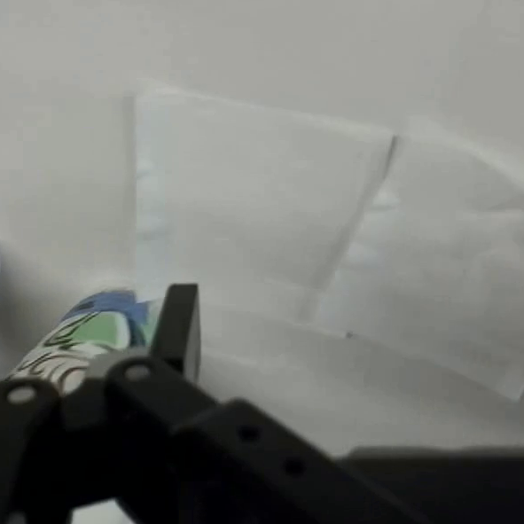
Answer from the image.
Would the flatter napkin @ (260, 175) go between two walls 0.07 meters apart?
no
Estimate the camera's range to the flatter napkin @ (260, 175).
roughly 12.6 inches
